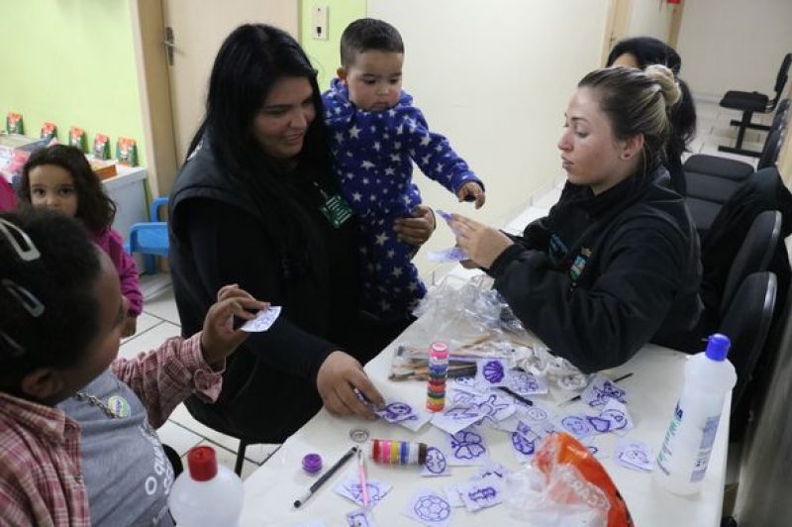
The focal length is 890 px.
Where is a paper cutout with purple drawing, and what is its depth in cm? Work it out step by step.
Location: (602, 392)
Edge pixels: (581, 393), (626, 392)
Apparent size = √((626 − 581)² + (393 − 392)²) = 45 px
Real size ≈ 7.8 cm
Depth = focal length × real size / apparent size = 890 × 7.8 / 45 = 154.3 cm
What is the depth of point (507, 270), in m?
1.568
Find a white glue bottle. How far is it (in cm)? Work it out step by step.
Location: (696, 418)
Edge pixels: (672, 491), (722, 335)
Apparent size = √((722 − 672)² + (491 − 335)²) = 164 px
Real size ≈ 23.5 cm
Depth = focal length × real size / apparent size = 890 × 23.5 / 164 = 127.5 cm
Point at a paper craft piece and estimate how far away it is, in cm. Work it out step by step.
Location: (357, 489)
Edge pixels: (336, 486), (389, 491)
Apparent size = √((389 − 336)² + (491 − 486)²) = 53 px
Real size ≈ 8.0 cm
Depth = focal length × real size / apparent size = 890 × 8.0 / 53 = 134.3 cm
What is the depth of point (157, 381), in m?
1.459
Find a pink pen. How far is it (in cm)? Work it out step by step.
Location: (362, 476)
Edge pixels: (358, 449), (366, 506)
Apparent size = √((366 − 358)² + (506 − 449)²) = 58 px
Real size ≈ 8.8 cm
Depth = focal length × real size / apparent size = 890 × 8.8 / 58 = 135.0 cm
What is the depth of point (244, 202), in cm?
156.0
